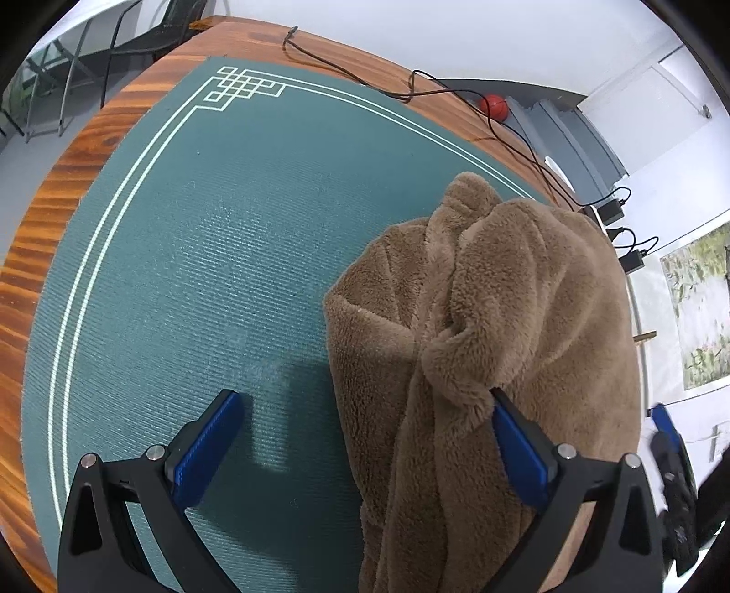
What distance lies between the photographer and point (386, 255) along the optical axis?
0.153 metres

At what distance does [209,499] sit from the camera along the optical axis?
0.314ft

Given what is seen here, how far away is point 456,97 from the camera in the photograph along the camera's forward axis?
0.353 metres

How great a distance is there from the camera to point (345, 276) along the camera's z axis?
14.5 cm

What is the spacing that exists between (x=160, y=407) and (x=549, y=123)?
2099mm

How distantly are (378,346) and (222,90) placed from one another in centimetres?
24.5

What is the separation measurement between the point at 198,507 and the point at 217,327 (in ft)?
0.297

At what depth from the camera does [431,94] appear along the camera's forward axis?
1.030ft

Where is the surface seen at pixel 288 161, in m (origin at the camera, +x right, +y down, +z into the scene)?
(-0.049, -0.102, 0.167)

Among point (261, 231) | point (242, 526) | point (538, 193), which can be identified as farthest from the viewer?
point (538, 193)

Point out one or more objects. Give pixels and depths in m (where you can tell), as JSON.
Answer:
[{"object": "green mat", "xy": [183, 274], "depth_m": 0.122}, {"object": "wooden table", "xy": [55, 219]}]

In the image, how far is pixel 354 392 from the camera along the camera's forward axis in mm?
115

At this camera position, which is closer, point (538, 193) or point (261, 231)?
point (261, 231)

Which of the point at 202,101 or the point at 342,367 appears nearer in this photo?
the point at 342,367

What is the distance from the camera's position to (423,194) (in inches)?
8.30

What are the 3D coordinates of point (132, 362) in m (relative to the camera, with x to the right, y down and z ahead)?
(-0.108, 0.024, 0.099)

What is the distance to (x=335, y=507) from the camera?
119 mm

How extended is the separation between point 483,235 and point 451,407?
0.077 metres
